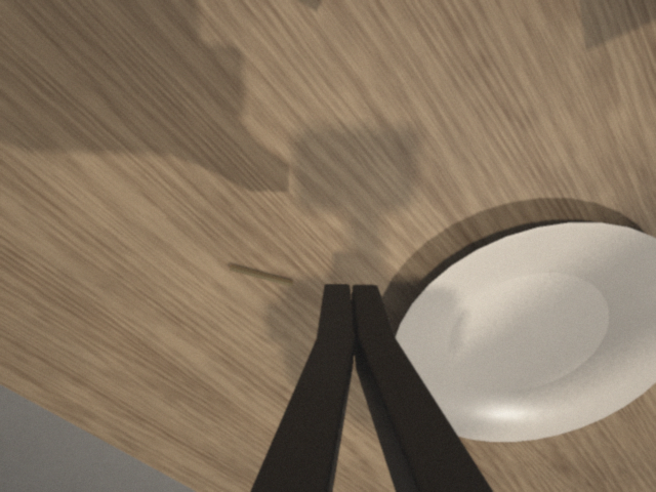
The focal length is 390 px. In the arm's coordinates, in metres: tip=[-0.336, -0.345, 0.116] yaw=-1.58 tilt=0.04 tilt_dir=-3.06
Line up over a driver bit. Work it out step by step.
Driver bit: pixel (260, 275)
Spot straight below the gripper: (342, 218)
Offset right in the image ≈ -0.041 m
Offset up in the image ≈ -0.031 m
Image right, in the arm's axes = (cos(yaw), sin(yaw)) = (cos(-1.58), sin(-1.58)) = (-0.009, -1.000)
Image up, in the arm's axes = (-sin(yaw), cos(yaw)) = (1.000, -0.009)
Move = offset right · image right + offset up · image up = -0.041 · (-0.009, -1.000) + (-0.031) · (1.000, -0.009) = (-0.031, 0.041) m
Target = tip + move = (-0.336, -0.345) + (-0.031, 0.041) = (-0.367, -0.304) m
Distance to move = √((-0.031)² + 0.041²) = 0.051 m
Lined up before moving (within 0.02 m)? 0.051 ≥ 0.02, so no
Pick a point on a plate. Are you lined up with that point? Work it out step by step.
Plate: pixel (538, 331)
Spot straight below the gripper: (342, 218)
Offset right in the image ≈ 0.111 m
Offset up in the image ≈ -0.065 m
Image right, in the arm's axes = (cos(yaw), sin(yaw)) = (cos(-1.58), sin(-1.58)) = (-0.009, -1.000)
Image up, in the arm's axes = (-sin(yaw), cos(yaw)) = (1.000, -0.009)
Move = offset right · image right + offset up · image up = 0.111 · (-0.009, -1.000) + (-0.065) · (1.000, -0.009) = (-0.066, -0.110) m
Target = tip + move = (-0.336, -0.345) + (-0.066, -0.110) = (-0.402, -0.455) m
Distance to move = √((-0.066)² + (-0.110)²) = 0.128 m
Lined up (within 0.02 m)? 0.128 ≥ 0.02, so no
